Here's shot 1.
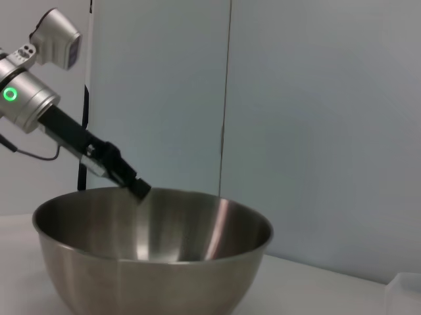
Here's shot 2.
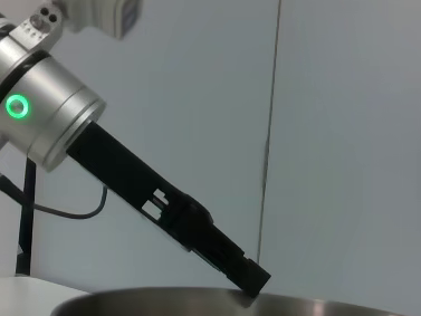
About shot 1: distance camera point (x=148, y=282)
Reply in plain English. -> 27.5 cm from the camera.
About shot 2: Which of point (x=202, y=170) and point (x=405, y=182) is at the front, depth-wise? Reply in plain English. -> The nearer one is point (x=405, y=182).
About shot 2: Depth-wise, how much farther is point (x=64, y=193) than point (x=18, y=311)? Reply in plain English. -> Around 16.8 cm deeper.
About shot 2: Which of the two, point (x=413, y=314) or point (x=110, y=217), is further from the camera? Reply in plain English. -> Point (x=110, y=217) is more distant.
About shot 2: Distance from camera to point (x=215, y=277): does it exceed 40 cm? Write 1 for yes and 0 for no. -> 1
